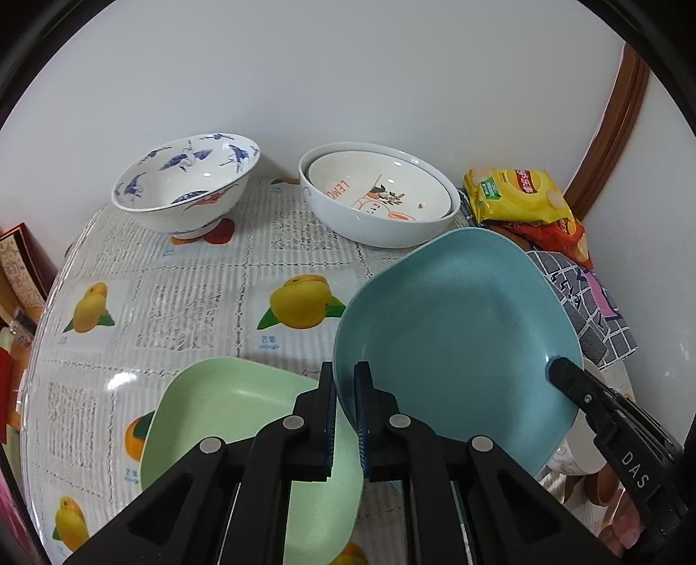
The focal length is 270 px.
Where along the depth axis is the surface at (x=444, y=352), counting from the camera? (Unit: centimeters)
14.3
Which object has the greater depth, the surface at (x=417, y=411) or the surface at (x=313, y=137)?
surface at (x=313, y=137)
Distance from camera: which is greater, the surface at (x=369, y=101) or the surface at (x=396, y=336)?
surface at (x=369, y=101)
